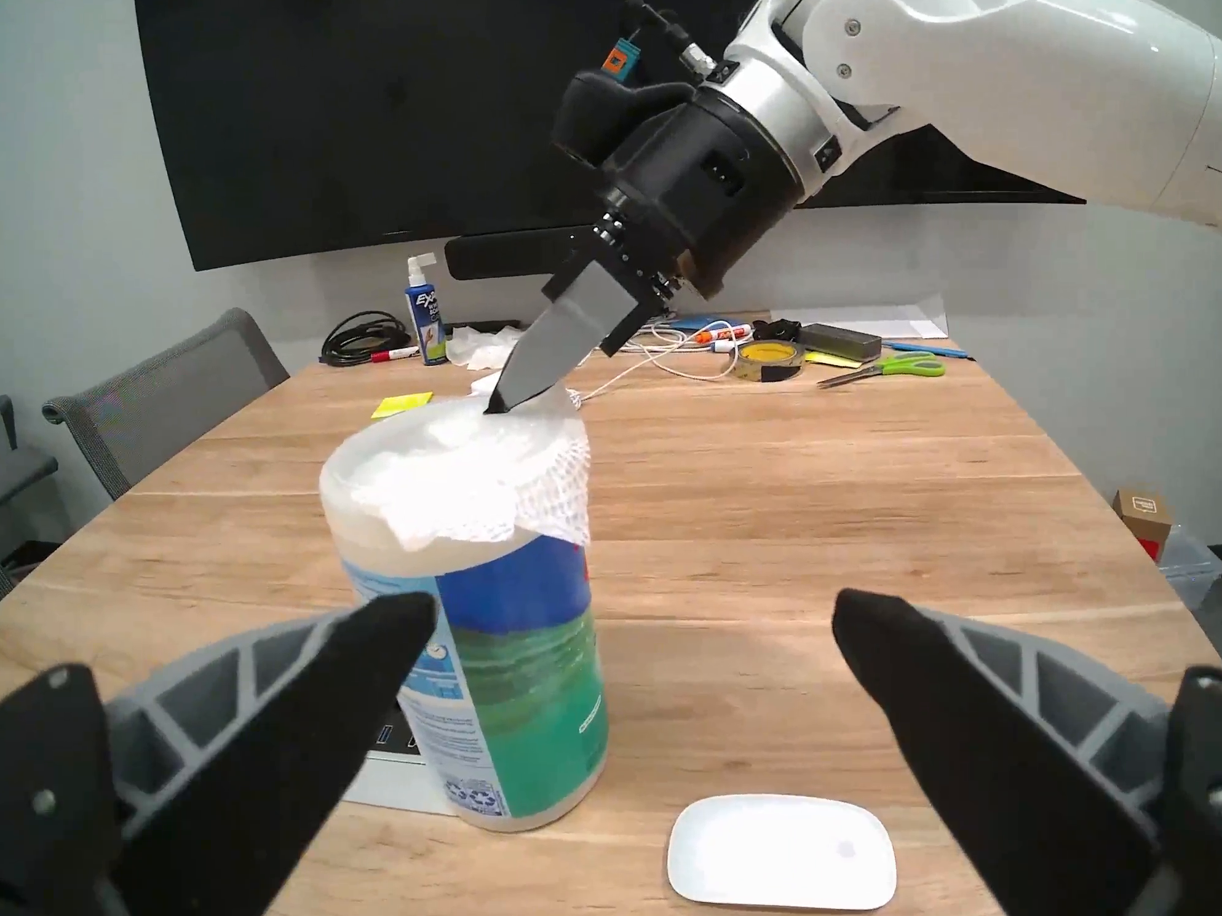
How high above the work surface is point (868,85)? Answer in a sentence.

Point (868,85) is 34.1 cm above the work surface.

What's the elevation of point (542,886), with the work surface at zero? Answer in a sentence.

Relative to the work surface, the height of point (542,886) is 0.0 cm.

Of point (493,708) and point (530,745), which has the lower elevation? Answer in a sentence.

The one that's lower is point (530,745).

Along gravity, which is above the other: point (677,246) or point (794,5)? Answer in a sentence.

The one that's higher is point (794,5).

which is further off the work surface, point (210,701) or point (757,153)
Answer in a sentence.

Of point (210,701) and point (757,153), point (757,153) is higher.

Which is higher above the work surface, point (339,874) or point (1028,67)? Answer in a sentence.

The one that's higher is point (1028,67).

